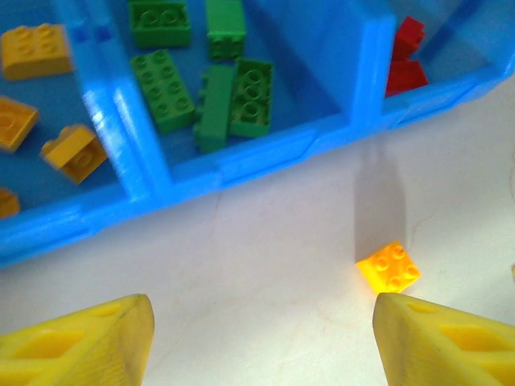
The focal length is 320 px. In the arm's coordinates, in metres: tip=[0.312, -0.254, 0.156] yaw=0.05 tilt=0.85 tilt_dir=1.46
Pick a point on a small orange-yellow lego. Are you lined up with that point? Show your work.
Small orange-yellow lego: pixel (389, 269)
Going straight down, the gripper lands at: (228, 317)
Error right in the picture: about 0.114 m
Error up in the picture: about 0.030 m
Picture right, in the arm's axes = (cos(yaw), sin(yaw)) = (cos(0.05), sin(0.05)) = (0.999, 0.050)
Picture up, in the arm's axes = (-sin(yaw), cos(yaw)) = (-0.050, 0.999)
Move = error right * picture right + error up * picture up = 0.114 * (0.999, 0.050) + 0.030 * (-0.050, 0.999) = (0.112, 0.036) m
New position = tip + move = (0.312, -0.254) + (0.112, 0.036) = (0.424, -0.218) m
Distance to move = sqrt(0.112^2 + 0.036^2) = 0.118 m
Lined up (within 0.02 m)? 0.118 >= 0.02, so no
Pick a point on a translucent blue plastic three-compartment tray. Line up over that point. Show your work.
Translucent blue plastic three-compartment tray: pixel (327, 47)
Going straight down, the gripper lands at: (228, 317)
Error right in the picture: about 0.057 m
Error up in the picture: about 0.169 m
Picture right, in the arm's axes = (cos(yaw), sin(yaw)) = (cos(0.05), sin(0.05)) = (0.999, 0.050)
Picture up, in the arm's axes = (-sin(yaw), cos(yaw)) = (-0.050, 0.999)
Move = error right * picture right + error up * picture up = 0.057 * (0.999, 0.050) + 0.169 * (-0.050, 0.999) = (0.048, 0.172) m
New position = tip + move = (0.312, -0.254) + (0.048, 0.172) = (0.360, -0.082) m
Distance to move = sqrt(0.048^2 + 0.172^2) = 0.179 m
Lined up already (within 0.02 m)? 0.179 >= 0.02, so no
